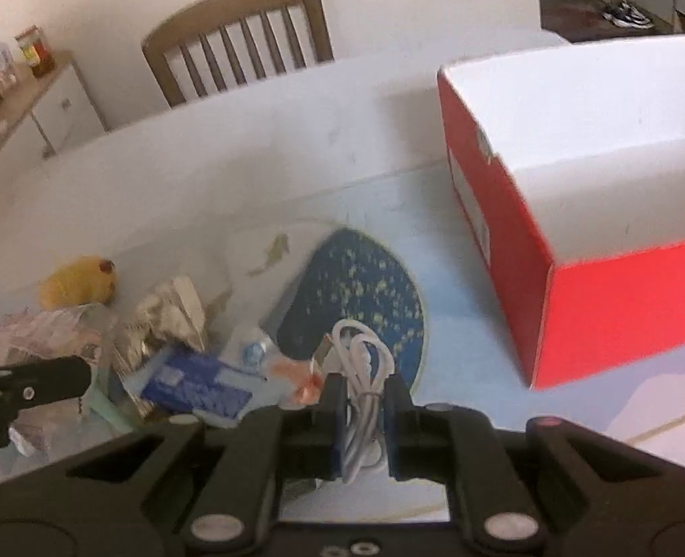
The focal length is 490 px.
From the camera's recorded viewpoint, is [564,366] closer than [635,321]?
No

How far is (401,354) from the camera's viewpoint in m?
0.315

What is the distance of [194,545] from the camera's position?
2.10 inches

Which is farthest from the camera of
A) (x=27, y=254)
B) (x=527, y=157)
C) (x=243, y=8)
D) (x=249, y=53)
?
(x=249, y=53)

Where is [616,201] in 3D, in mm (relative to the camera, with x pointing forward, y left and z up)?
(352, -218, 61)

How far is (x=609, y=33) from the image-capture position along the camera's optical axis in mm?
2131

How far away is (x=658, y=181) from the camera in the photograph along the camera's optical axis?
0.356m

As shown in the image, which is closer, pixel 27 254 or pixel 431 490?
pixel 431 490

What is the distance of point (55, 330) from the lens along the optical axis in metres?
0.200

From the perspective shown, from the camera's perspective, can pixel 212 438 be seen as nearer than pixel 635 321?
Yes

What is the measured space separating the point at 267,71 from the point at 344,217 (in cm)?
97.7

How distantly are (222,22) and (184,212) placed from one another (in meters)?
0.826

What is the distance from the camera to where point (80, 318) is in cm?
20.9

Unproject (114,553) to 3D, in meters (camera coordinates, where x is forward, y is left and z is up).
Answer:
(0.049, 0.028, -0.033)

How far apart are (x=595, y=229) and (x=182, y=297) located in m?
0.311

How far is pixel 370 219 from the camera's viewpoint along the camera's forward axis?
16.11 inches

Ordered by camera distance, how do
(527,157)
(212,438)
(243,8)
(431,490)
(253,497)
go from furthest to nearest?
(243,8), (527,157), (431,490), (212,438), (253,497)

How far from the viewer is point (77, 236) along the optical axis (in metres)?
0.509

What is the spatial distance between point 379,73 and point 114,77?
3.155 feet

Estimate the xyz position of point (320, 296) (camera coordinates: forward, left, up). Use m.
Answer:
(0.364, 0.016, -0.013)

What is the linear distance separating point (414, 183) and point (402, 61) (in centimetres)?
26.3

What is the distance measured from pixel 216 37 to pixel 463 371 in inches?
45.26

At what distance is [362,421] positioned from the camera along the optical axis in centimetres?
13.4
